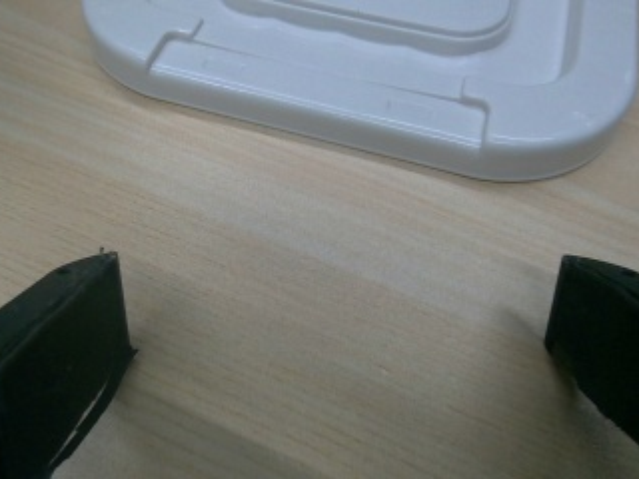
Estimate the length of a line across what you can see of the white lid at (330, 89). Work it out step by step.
Physical span ≈ 13.9 cm
Opposite edges: (132, 89), (634, 89)
Span in the image = 634 − 132 = 502 px
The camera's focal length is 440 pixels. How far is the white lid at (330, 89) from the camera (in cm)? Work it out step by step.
Distance = focal length × physical span ÷ span in the image = 440 × 13.9 ÷ 502 = 12.2 cm
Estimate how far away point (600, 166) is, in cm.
11.9
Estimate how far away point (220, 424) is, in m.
0.089
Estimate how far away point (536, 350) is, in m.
0.096
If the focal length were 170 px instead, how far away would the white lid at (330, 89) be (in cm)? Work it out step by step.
Distance = focal length × physical span ÷ span in the image = 170 × 13.9 ÷ 502 = 4.7 cm
